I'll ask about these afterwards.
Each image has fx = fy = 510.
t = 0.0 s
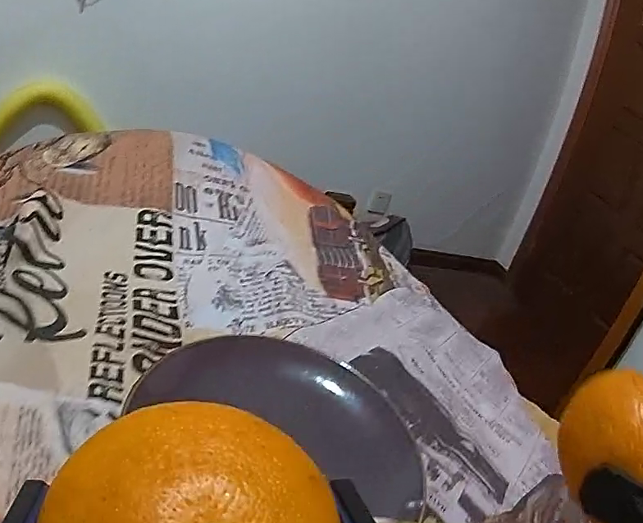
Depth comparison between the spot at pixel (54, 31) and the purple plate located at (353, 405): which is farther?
the spot at pixel (54, 31)

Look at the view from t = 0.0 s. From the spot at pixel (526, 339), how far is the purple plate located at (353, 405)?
77.4 inches

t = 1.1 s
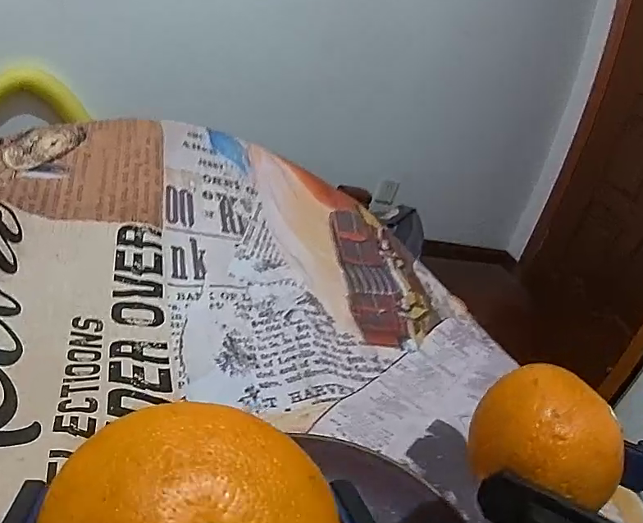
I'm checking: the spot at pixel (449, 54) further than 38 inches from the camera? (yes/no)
yes

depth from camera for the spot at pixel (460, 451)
12.0 inches

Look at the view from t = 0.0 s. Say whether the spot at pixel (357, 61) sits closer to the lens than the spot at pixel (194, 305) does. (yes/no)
no

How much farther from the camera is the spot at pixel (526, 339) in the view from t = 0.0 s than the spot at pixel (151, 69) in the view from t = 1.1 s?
32.1 inches

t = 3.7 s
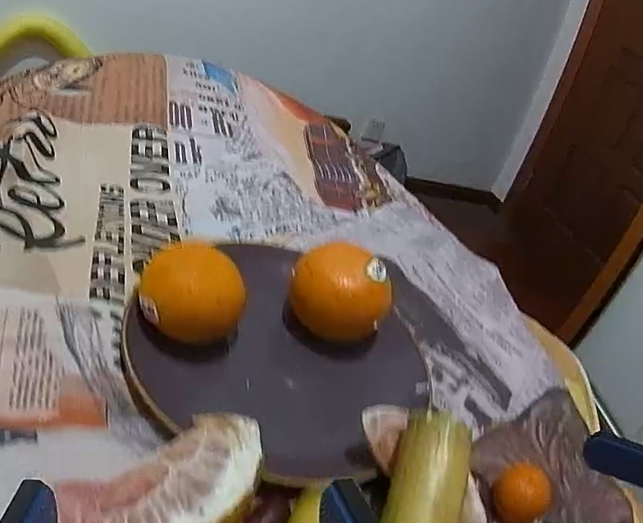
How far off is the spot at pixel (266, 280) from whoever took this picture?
13.8 inches

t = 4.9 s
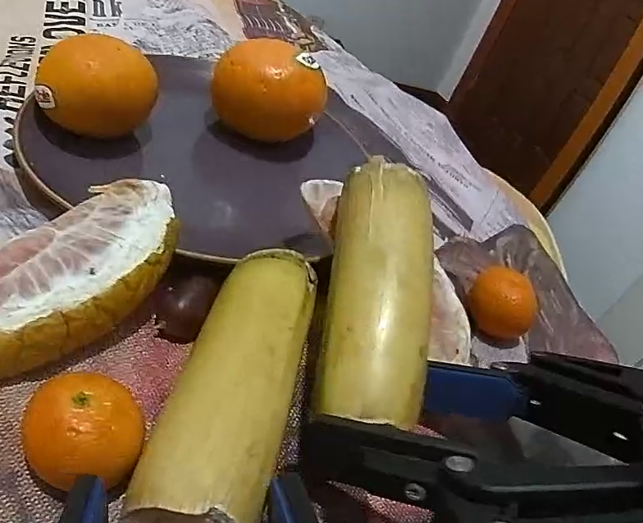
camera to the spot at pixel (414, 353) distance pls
6.2 inches

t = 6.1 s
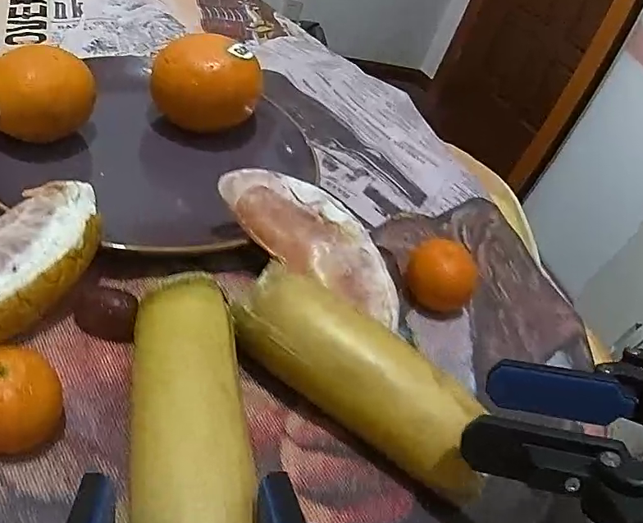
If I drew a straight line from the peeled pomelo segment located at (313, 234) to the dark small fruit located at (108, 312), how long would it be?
3.7 inches

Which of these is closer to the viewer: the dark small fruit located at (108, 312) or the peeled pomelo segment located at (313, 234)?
the dark small fruit

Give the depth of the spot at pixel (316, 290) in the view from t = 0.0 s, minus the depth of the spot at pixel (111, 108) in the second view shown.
-29.4 inches

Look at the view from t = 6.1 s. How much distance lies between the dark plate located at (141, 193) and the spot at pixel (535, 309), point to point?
10.6 inches

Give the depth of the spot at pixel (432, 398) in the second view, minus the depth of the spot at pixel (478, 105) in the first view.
-64.0 inches

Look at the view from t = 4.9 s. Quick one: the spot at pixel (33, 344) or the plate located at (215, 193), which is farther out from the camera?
the plate located at (215, 193)

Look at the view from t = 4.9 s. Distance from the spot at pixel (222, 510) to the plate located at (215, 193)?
6.7 inches

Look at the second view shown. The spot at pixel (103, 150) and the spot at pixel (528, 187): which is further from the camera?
the spot at pixel (528, 187)

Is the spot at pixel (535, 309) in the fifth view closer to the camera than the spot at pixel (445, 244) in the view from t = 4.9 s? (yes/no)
no

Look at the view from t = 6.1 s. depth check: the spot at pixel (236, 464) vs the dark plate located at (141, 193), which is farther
the dark plate located at (141, 193)

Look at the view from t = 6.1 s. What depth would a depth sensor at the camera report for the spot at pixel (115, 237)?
8.1 inches

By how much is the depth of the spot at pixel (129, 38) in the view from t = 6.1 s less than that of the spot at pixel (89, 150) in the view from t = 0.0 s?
7.7 inches

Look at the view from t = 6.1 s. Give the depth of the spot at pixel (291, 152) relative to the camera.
11.7 inches

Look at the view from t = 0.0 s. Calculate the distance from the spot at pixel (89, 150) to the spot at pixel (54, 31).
34.2 inches

